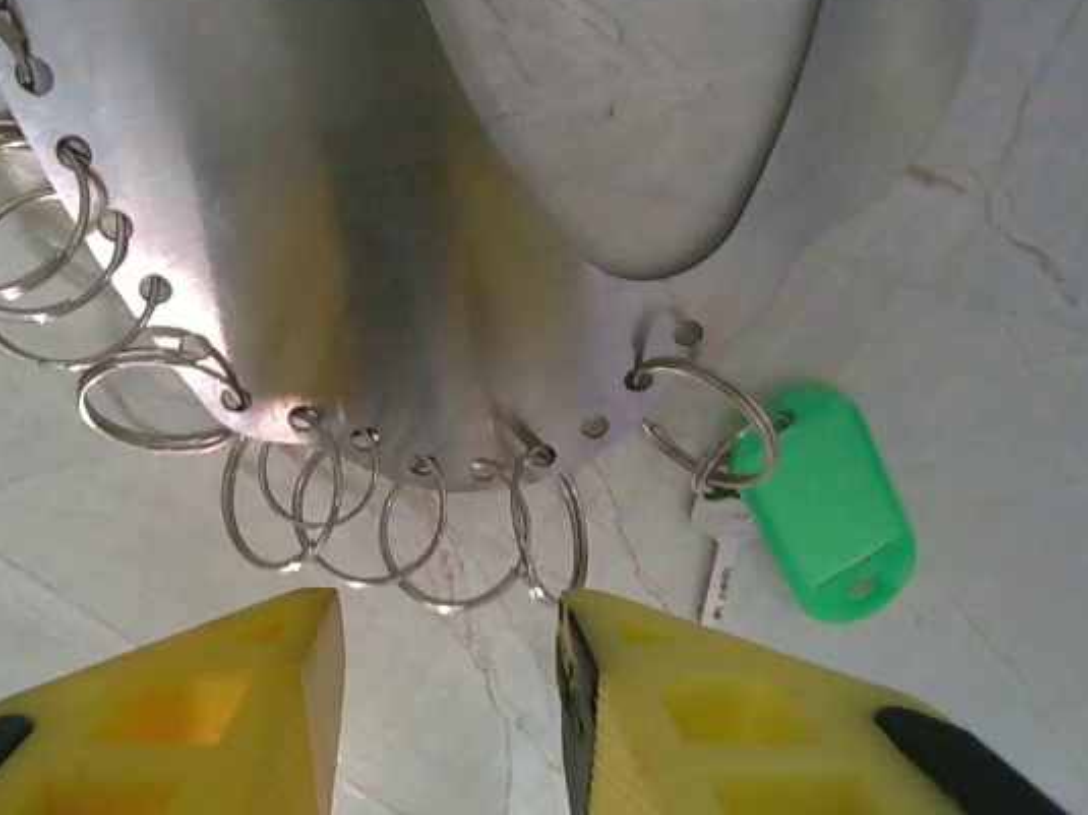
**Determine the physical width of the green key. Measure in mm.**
22 mm.

